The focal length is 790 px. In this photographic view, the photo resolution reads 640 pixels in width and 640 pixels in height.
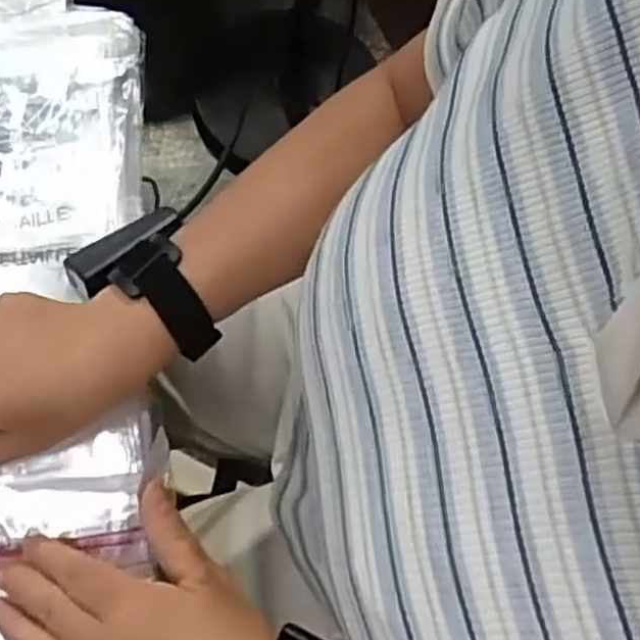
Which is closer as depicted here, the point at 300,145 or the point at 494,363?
the point at 494,363

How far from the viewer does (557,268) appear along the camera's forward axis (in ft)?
0.689

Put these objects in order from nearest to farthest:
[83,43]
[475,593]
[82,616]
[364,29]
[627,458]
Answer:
1. [627,458]
2. [475,593]
3. [82,616]
4. [83,43]
5. [364,29]

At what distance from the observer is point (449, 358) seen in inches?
8.68

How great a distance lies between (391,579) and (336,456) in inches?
1.46

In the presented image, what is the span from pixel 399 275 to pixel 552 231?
43mm

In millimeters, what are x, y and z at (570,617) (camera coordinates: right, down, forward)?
(54, 64, 198)

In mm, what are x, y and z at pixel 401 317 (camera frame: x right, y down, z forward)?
(22, -2, 230)

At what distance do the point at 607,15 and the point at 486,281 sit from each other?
0.078 metres

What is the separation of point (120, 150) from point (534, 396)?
1.129ft

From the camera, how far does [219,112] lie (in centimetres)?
125.5

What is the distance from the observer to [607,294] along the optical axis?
0.660ft

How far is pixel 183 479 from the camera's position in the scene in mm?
984

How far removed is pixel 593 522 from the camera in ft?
0.643

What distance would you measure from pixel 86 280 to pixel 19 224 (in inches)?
2.58

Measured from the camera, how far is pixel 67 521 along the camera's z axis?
0.417 meters

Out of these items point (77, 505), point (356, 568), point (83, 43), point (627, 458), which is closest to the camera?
point (627, 458)

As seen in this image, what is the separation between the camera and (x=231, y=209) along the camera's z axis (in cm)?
40.0

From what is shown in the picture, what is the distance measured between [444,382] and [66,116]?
0.336 m

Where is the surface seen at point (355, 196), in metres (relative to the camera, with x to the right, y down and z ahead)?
(0.011, -0.041, 0.260)

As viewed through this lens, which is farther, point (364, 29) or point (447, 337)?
point (364, 29)

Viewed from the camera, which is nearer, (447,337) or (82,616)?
(447,337)

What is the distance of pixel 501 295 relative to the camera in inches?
8.49
